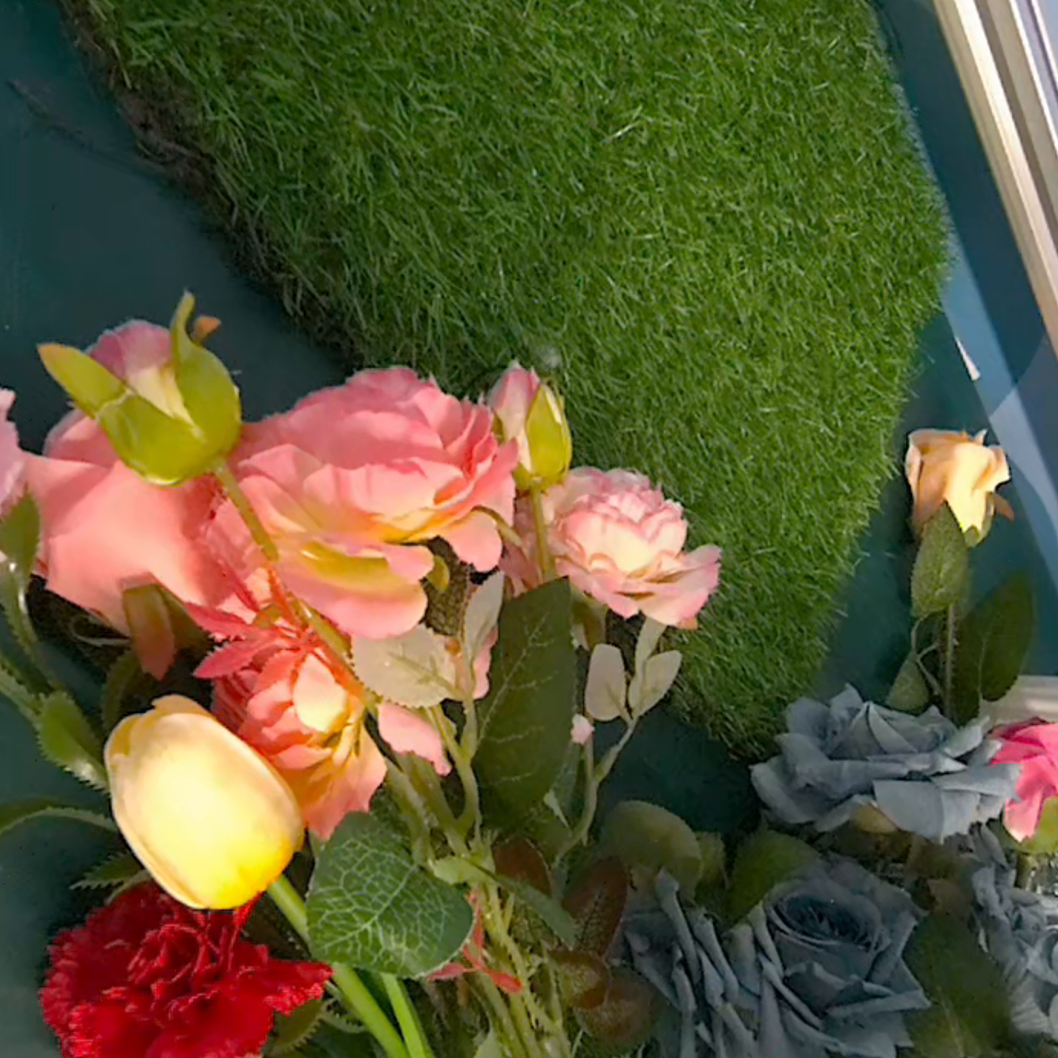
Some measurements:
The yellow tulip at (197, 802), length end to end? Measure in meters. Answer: 0.043 m
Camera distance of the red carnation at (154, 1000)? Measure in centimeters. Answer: 22.2 cm
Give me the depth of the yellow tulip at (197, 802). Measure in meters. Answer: 0.203 m
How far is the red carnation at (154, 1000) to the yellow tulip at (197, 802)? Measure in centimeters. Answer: 4.9 cm
